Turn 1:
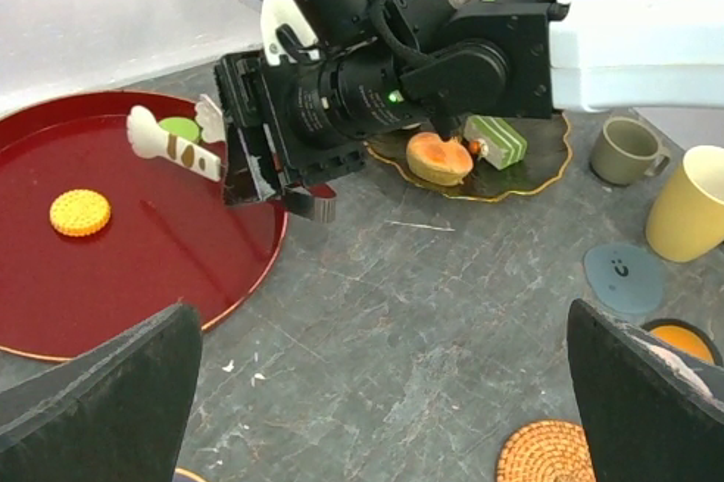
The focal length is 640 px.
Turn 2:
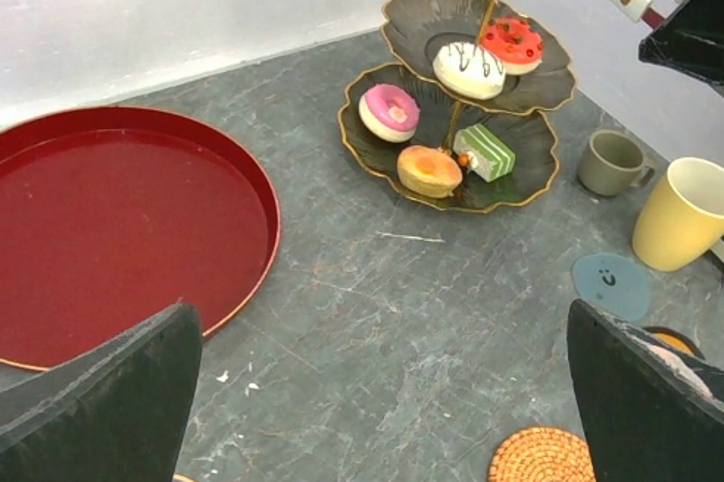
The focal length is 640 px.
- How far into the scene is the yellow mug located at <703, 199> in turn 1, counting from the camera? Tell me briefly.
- About 22.9 inches from the camera.
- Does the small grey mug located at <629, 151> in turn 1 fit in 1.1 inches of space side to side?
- No.
